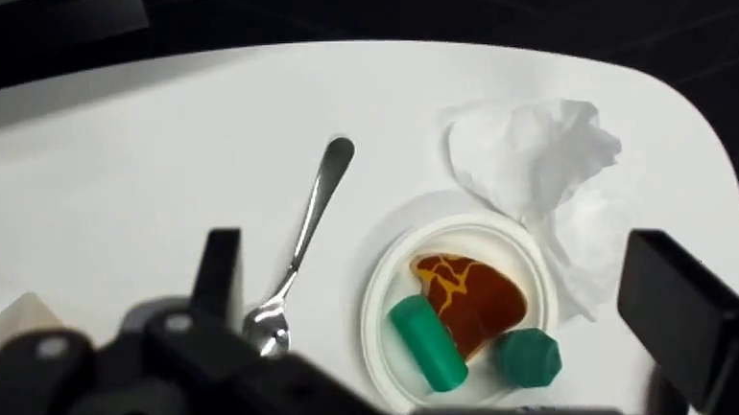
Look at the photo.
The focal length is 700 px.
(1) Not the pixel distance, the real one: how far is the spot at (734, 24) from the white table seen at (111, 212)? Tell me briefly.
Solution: Close to 61.0 inches.
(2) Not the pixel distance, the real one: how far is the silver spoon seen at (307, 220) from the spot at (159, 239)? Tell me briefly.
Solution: Close to 3.8 inches.
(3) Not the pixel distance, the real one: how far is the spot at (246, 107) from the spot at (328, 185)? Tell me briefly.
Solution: Close to 3.0 inches.
